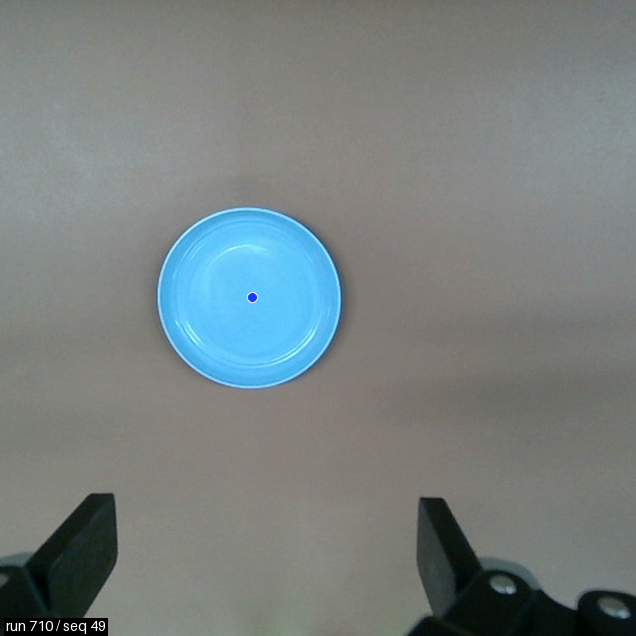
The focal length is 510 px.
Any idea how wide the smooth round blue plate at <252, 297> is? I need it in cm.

20

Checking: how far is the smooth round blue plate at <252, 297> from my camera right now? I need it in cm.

58

